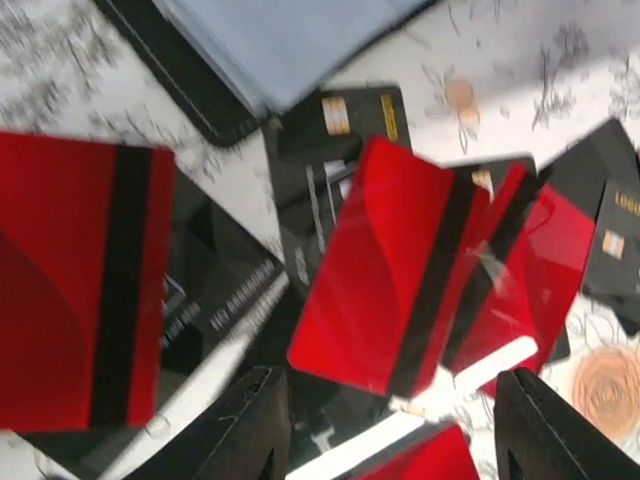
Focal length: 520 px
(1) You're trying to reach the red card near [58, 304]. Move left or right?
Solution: Left.
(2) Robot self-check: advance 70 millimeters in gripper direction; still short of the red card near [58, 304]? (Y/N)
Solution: N.
